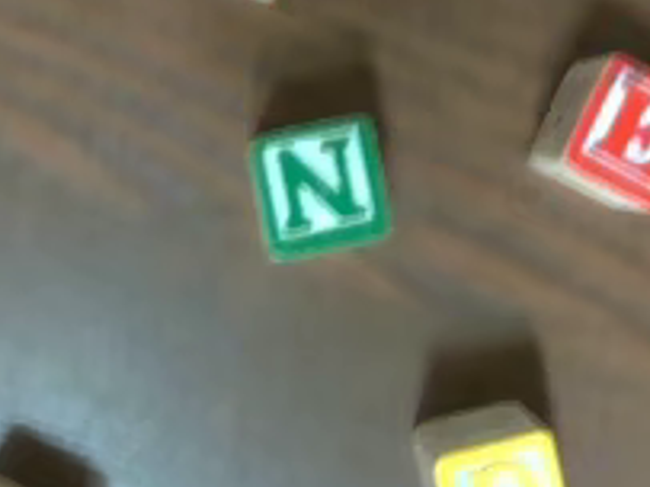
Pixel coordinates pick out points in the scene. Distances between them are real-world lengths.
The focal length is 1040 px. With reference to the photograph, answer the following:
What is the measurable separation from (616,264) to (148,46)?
139 millimetres

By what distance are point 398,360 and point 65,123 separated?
10.8cm

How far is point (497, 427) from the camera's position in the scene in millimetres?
267

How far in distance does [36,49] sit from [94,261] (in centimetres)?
5.6

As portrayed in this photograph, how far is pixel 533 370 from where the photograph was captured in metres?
0.29

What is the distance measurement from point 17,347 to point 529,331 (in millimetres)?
136

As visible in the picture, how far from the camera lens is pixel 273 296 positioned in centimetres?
27.8

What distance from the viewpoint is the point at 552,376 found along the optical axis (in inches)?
11.32

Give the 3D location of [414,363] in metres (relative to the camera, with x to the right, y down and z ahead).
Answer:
(0.024, 0.032, 0.284)

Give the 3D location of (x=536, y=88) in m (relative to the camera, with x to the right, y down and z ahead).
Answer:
(0.057, -0.042, 0.280)

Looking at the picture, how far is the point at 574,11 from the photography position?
279mm

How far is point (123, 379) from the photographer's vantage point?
0.28 metres

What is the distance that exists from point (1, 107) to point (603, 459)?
0.19 metres

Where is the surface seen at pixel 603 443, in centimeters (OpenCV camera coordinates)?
(7.7, 5.5, 29.1)

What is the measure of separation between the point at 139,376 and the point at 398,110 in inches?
3.85

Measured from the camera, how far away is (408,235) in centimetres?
28.0

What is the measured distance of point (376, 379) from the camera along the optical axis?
283 mm

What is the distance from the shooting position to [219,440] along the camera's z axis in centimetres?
28.0
